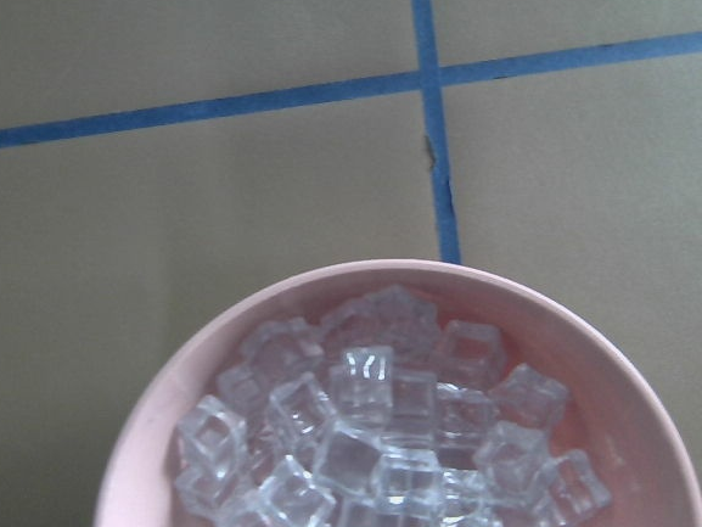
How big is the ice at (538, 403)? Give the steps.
True span ≈ 2.8 cm
Edges: (500, 383), (561, 416)
Span in pixels = √((561 − 500)² + (416 − 383)²) = 69 px
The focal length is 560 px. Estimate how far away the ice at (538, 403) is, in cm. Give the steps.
Depth = focal length × true span ÷ span in pixels = 560 × 2.8 ÷ 69 = 22.7 cm
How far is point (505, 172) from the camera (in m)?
0.275
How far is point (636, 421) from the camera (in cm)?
21.7
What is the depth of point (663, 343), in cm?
27.1
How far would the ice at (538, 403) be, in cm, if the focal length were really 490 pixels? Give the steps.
Depth = focal length × true span ÷ span in pixels = 490 × 2.8 ÷ 69 = 19.9 cm
